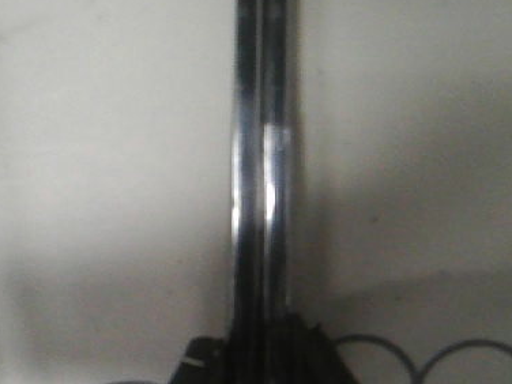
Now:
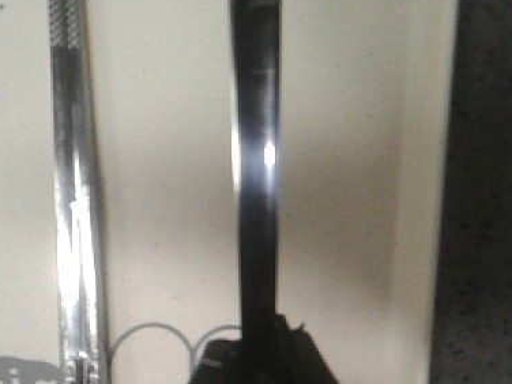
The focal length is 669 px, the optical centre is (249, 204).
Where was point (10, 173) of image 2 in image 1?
[155, 108]
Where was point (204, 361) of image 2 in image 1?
on the gripper
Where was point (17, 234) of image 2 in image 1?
[162, 202]
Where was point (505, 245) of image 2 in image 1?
out of view
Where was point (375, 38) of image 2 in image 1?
out of view
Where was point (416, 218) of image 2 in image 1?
out of view
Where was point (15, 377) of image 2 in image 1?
out of view
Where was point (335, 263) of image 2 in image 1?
out of view
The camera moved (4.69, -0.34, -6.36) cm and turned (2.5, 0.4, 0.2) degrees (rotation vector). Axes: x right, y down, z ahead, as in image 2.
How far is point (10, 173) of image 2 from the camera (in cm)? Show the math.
Same point in image 1: (155, 108)
Lens distortion: small
Corrected for the turn = (155, 108) rotated by (-2.5, -0.4, -0.2) degrees = (150, 138)
Parallax in x = 150 - 10 = 140 px
Pixels from centre = 150 - 249 = -99 px
Depth = (focal length × move right - pixels from centre × move ahead) / parallax = (669 × 4.69 - (-99) × (-6.36)) / 140 = (3137.61 - 629.64) / 140 = 2507.97 / 140 = 17.9 cm
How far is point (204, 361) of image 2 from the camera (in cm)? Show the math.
Same point in image 1: it moves with the camera, so can't triangulate
Estimated depth ≈ 10.3 cm
